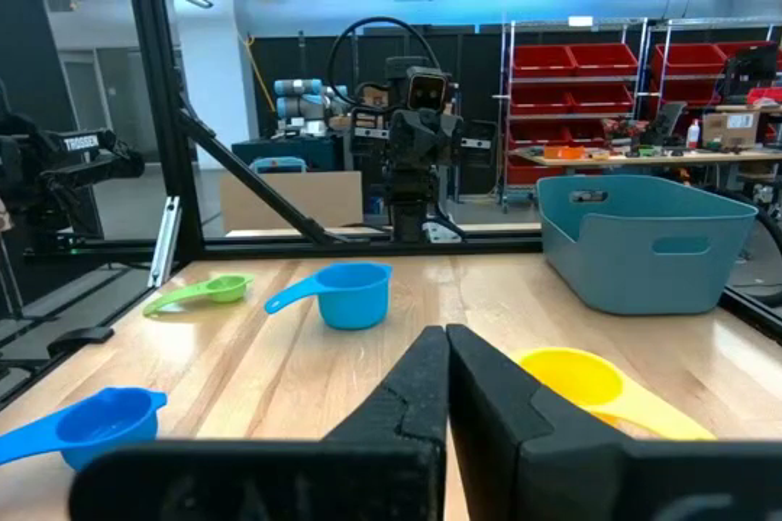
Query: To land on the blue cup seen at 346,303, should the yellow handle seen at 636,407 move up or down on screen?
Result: Up
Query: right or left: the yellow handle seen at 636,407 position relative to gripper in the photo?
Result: Right
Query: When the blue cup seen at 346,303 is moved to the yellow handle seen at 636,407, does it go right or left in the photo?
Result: Right
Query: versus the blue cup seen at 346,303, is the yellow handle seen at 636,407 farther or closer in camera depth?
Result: Closer
